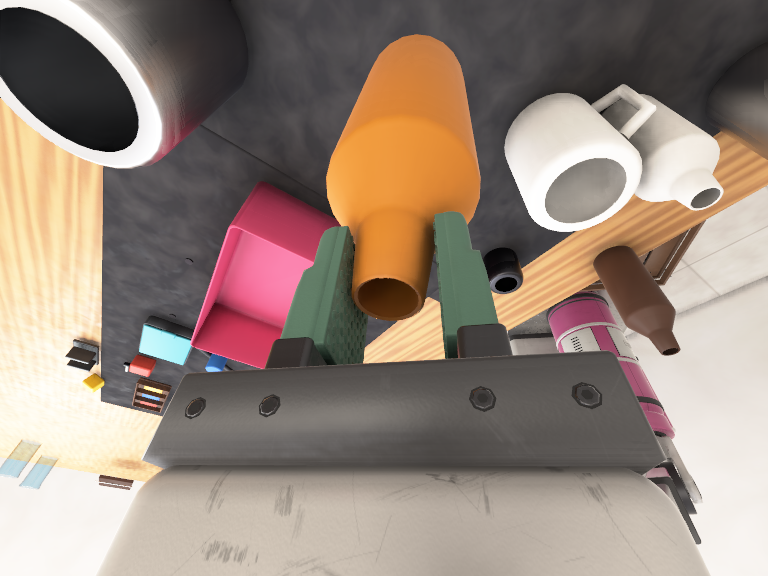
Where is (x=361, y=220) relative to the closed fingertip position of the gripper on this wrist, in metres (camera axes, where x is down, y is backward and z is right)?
(-0.013, 0.010, -0.014)

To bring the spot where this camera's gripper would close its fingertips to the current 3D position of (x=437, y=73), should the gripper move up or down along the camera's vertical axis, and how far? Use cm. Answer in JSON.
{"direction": "up", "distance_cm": 9.6}

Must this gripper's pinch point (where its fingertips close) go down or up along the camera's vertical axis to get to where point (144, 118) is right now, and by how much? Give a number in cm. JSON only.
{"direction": "up", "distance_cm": 11.0}

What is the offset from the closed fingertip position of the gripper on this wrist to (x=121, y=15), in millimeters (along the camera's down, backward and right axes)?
(-161, -74, -173)

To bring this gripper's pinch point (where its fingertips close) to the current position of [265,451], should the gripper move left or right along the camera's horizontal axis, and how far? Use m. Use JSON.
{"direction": "left", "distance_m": 0.028}

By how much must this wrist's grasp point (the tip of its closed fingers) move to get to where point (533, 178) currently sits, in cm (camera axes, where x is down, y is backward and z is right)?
(-9.2, -17.8, 13.8)

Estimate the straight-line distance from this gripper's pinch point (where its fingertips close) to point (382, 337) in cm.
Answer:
63.5

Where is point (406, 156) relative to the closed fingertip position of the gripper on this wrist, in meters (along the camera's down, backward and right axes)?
(-0.036, 0.013, 0.002)

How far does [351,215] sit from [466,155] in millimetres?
51

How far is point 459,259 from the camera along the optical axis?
95mm

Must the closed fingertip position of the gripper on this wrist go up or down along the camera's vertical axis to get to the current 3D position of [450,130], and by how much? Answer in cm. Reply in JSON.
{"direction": "up", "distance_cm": 4.8}

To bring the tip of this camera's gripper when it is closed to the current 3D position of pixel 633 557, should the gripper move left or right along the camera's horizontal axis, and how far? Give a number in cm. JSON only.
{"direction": "right", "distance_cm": 2.6}

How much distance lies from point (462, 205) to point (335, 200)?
54 mm

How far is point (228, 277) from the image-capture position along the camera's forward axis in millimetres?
614

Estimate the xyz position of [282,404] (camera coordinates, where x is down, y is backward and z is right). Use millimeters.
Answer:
(24, -67, -21)

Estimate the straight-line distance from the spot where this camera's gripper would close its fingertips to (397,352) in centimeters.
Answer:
68.9

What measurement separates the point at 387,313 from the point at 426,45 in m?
0.17

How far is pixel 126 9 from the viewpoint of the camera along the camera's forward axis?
0.688 ft

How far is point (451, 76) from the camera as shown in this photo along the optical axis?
173 millimetres

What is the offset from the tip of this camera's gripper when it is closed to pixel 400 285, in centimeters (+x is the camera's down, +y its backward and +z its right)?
(1.2, 0.4, 0.1)
